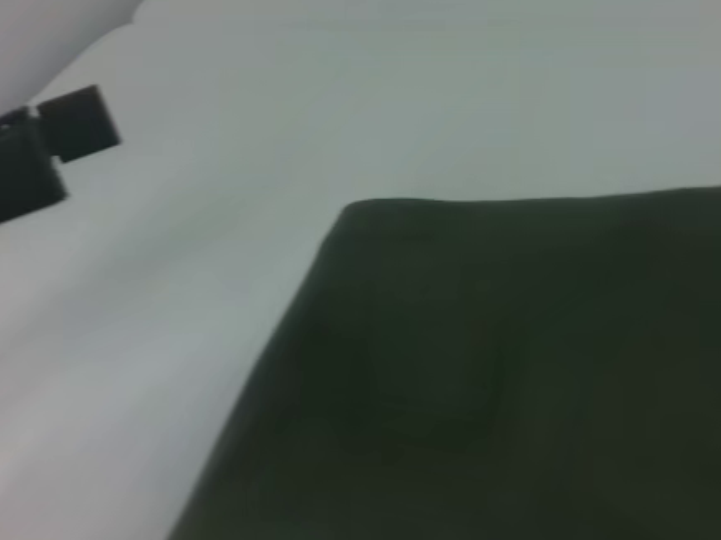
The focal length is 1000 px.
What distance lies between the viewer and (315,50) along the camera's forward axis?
0.563 m

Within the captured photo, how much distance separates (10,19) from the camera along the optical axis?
2.420ft

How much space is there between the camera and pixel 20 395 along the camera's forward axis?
465 mm

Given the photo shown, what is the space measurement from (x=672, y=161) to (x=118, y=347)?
25.0cm

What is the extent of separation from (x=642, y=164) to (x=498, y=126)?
0.258 feet

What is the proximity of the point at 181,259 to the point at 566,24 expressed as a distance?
20.8 centimetres

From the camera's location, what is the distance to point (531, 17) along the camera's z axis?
0.468m

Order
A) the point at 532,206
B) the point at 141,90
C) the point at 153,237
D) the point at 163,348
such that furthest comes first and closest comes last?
1. the point at 141,90
2. the point at 153,237
3. the point at 163,348
4. the point at 532,206

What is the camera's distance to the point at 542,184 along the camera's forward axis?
1.237 feet

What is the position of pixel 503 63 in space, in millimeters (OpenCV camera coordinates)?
(64, -93, 452)

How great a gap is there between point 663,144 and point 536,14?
13.4 cm

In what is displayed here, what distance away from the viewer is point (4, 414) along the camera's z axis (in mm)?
461

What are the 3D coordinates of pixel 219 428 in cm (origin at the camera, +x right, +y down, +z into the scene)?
(-5.2, 5.8, 37.4)

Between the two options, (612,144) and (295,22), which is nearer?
(612,144)

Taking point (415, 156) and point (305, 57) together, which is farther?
point (305, 57)

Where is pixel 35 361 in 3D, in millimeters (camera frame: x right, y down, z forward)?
(-152, 43, 480)

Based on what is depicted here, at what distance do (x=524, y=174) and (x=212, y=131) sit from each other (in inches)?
8.88

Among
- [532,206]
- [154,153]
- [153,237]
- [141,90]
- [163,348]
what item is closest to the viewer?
[532,206]

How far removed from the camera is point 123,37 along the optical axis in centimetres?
73.4

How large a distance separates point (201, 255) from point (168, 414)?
0.320 feet

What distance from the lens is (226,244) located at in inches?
18.33

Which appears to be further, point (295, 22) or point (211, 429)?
point (295, 22)

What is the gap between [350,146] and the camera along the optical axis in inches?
18.48
